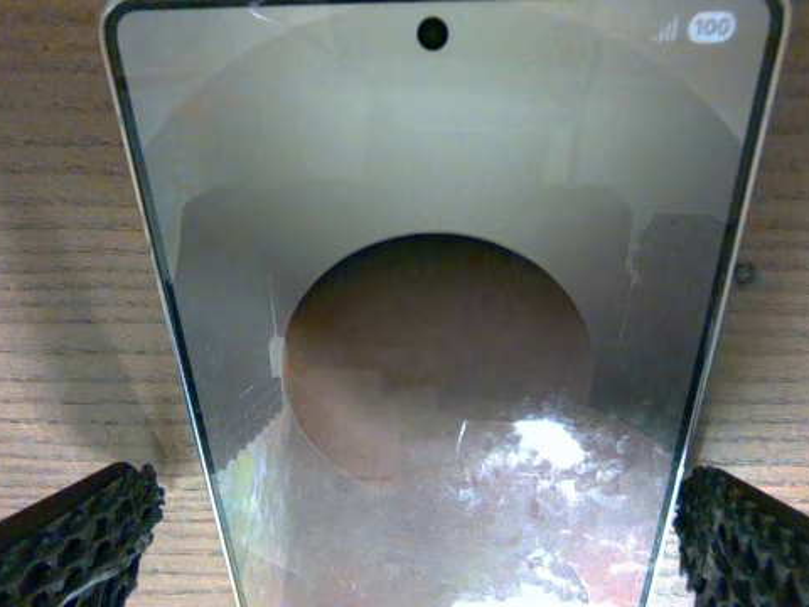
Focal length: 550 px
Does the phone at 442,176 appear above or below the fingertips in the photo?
Above.
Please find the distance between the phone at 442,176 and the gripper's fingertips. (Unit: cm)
5.6 cm.
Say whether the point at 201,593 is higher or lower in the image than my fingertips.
Lower.
